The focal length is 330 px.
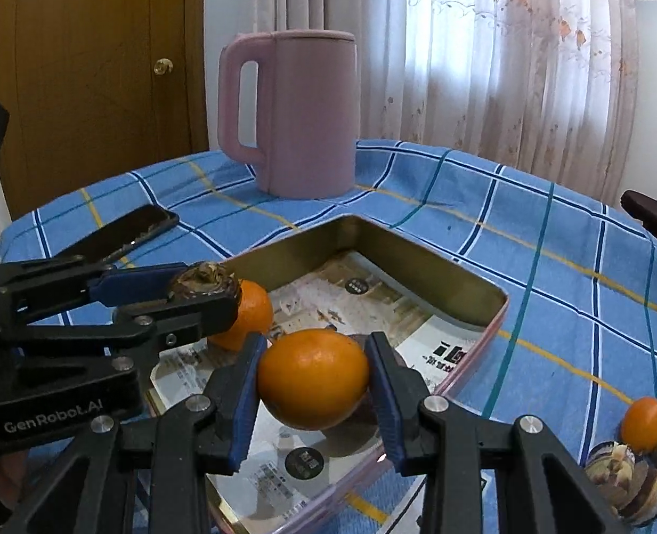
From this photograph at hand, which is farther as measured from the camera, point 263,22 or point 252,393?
point 263,22

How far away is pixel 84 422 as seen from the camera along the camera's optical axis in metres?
0.064

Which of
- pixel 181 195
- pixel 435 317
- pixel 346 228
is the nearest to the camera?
pixel 435 317

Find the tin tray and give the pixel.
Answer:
(496, 302)

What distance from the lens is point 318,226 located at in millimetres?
250

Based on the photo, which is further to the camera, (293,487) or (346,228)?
(346,228)

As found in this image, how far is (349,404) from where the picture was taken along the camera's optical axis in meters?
0.096

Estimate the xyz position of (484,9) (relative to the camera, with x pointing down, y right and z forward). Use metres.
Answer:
(-0.988, 0.626, 0.865)

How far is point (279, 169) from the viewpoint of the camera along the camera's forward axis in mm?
394

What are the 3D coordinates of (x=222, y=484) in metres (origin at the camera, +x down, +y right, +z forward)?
(0.106, -0.049, 0.126)

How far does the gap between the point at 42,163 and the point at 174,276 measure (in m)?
1.041

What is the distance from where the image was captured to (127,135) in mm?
839

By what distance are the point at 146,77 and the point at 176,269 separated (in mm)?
976

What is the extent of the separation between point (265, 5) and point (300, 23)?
0.387ft

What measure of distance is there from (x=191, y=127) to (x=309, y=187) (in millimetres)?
771

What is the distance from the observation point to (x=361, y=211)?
14.95 inches

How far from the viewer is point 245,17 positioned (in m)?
0.708

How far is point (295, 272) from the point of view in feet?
0.844
